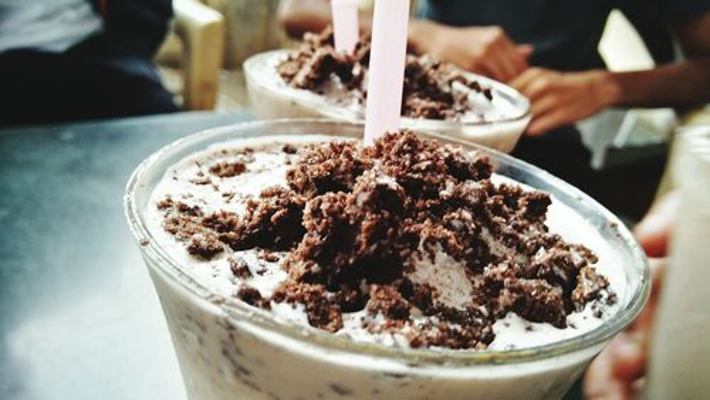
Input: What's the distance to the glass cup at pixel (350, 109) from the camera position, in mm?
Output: 284 millimetres
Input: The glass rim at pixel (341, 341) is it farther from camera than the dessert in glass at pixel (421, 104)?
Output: No
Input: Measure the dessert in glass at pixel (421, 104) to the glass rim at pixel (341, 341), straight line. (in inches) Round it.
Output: 5 inches
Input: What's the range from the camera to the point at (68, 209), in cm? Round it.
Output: 30 centimetres
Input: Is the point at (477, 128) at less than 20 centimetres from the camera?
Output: No
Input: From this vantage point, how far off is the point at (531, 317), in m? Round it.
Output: 0.19 metres
